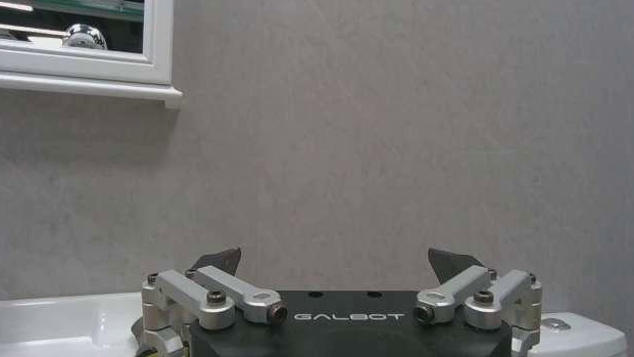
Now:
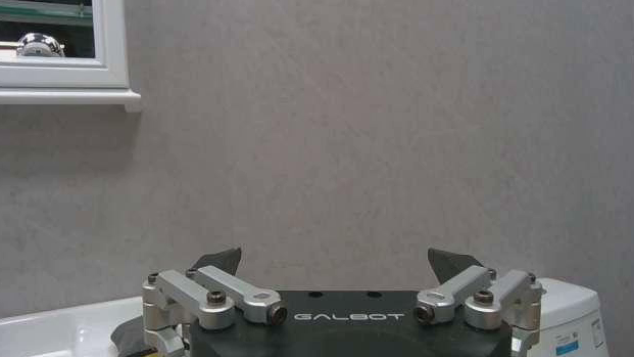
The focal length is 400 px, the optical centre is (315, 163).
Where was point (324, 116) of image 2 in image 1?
[356, 127]
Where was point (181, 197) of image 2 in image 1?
[210, 197]
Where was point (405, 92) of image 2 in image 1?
[440, 110]
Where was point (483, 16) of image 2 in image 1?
[524, 40]
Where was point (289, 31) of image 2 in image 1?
[329, 41]
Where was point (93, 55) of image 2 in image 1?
[140, 51]
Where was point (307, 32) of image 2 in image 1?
[347, 43]
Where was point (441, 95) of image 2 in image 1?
[476, 116]
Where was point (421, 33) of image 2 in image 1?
[460, 52]
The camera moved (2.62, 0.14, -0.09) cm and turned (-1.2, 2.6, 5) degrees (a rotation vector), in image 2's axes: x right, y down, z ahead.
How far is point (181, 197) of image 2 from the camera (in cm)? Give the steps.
Match in image 1: (210, 197)
Lens distortion: small
Without the rotation = (210, 197) rotated by (1.2, -2.6, -5) degrees = (194, 199)
Parallax in x = 194 - 181 = 13 px
Pixels from centre = 194 - 315 = -121 px
Depth = (focal length × move right - pixels from centre × move ahead) / parallax = (400 × 2.62 - (-121) × (-0.09)) / 13 = (1048 - 10.89) / 13 = 1037.11 / 13 = 79.8 cm
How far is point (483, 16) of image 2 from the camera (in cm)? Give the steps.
Match in image 1: (524, 40)
Lens distortion: small
Without the rotation = (524, 40) rotated by (1.2, -2.6, -5) degrees = (491, 17)
Parallax in x = 491 - 483 = 8 px, too small to triangulate
Estimated depth ≈ 111.4 cm
